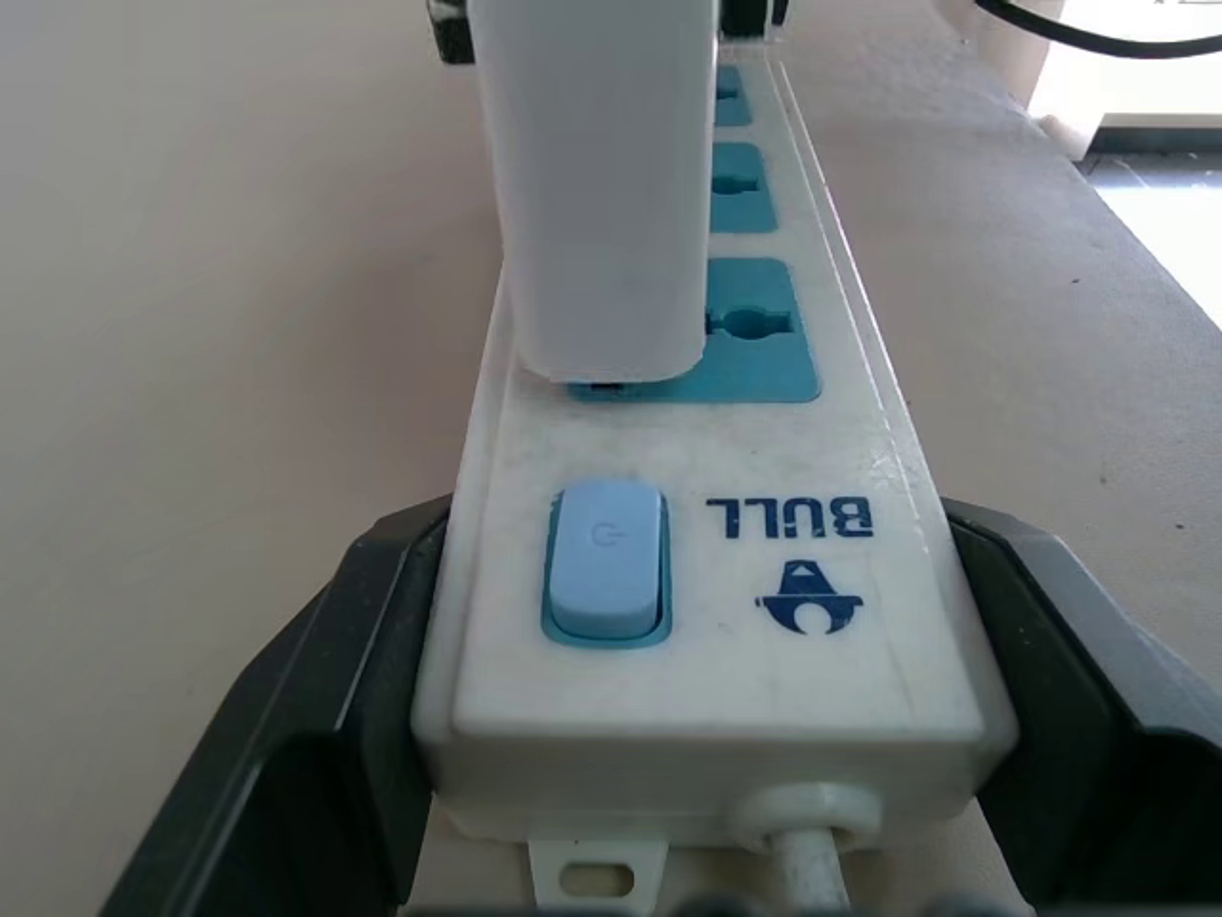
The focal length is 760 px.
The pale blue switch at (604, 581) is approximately 11 mm in width.
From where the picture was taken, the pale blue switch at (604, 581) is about 75 mm away.
